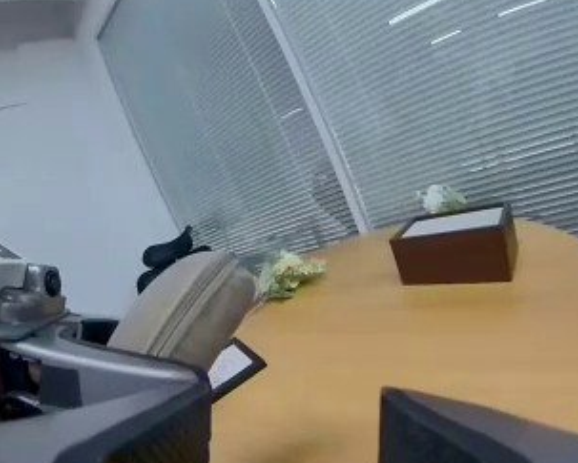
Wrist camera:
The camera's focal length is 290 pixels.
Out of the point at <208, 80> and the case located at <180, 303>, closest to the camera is the case located at <180, 303>.
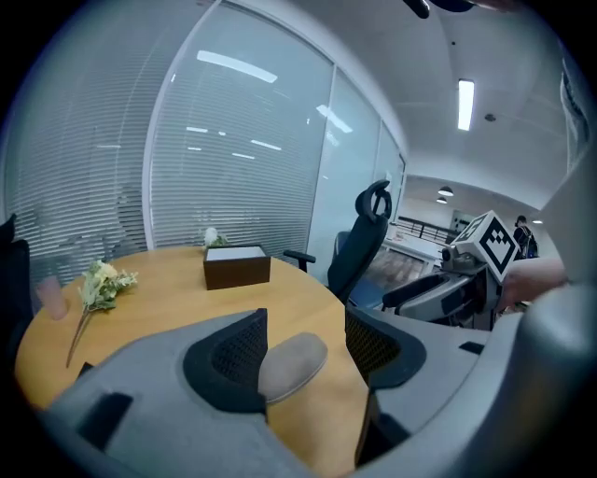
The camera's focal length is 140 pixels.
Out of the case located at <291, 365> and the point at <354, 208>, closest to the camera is the case located at <291, 365>.
